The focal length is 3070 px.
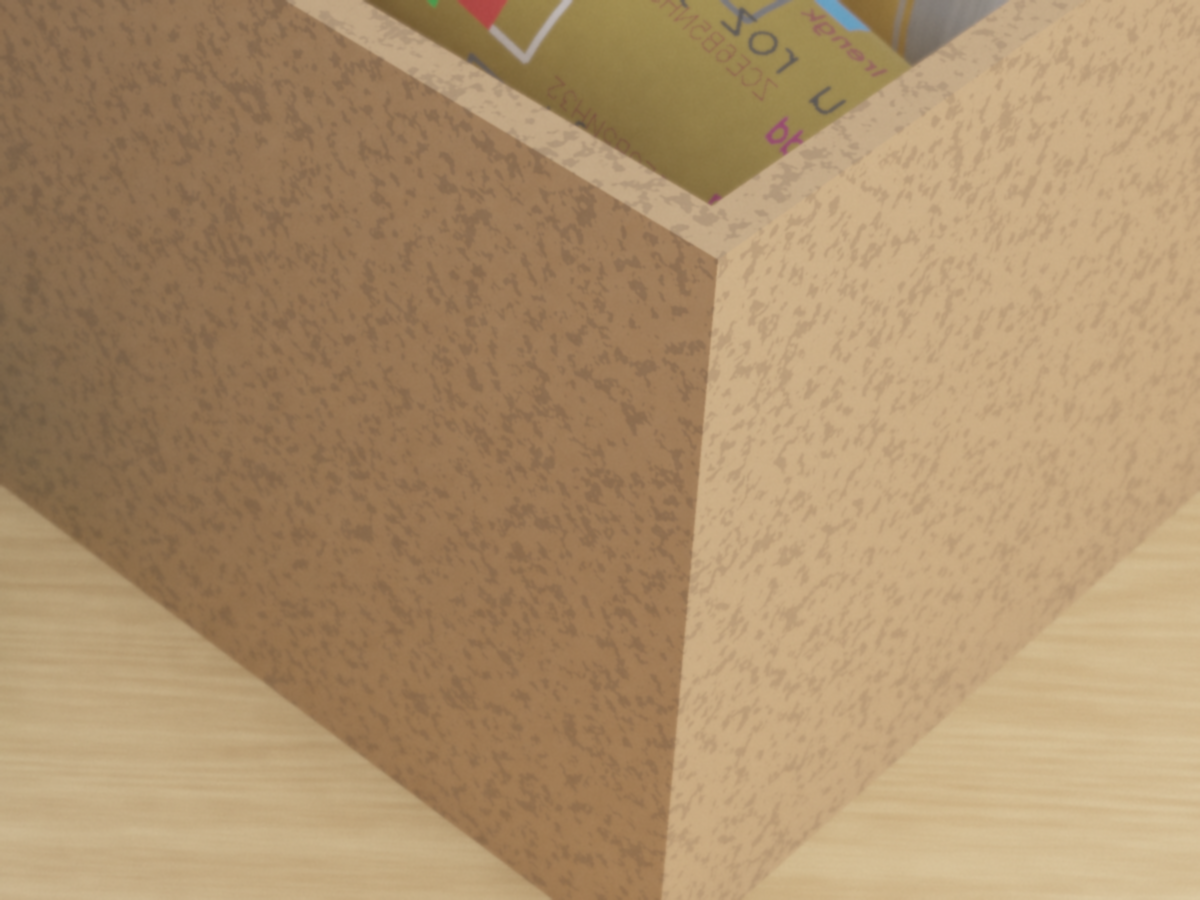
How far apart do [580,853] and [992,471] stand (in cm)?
10.2

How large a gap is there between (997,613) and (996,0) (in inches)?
5.06

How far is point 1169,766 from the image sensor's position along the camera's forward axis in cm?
59.9

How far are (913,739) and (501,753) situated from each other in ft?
0.296

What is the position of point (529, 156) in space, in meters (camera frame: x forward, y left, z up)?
(0.459, 0.011, 0.044)

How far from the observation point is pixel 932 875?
577mm

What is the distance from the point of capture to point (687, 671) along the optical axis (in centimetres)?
50.2

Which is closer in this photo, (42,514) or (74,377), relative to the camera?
(74,377)

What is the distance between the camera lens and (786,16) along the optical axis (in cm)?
57.0

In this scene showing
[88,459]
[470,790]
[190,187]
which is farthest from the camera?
[88,459]

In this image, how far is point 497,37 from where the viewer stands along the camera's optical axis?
1.906 ft

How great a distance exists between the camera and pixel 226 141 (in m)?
0.514

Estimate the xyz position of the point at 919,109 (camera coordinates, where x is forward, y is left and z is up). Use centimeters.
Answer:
(46.8, -4.9, 5.2)

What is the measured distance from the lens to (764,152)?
55.8 centimetres

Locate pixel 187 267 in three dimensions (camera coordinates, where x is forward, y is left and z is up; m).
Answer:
(0.544, 0.073, 0.032)

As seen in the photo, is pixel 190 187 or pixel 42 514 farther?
pixel 42 514

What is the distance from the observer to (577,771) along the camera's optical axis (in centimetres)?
54.0

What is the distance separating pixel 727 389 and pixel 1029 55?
7.6cm

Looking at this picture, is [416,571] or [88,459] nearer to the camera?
[416,571]

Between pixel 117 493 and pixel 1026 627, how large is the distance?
18.3cm

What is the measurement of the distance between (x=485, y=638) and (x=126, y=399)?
9.5 cm

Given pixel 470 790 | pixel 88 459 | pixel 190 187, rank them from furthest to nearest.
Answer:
pixel 88 459 → pixel 470 790 → pixel 190 187

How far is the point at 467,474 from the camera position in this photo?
51.5 cm
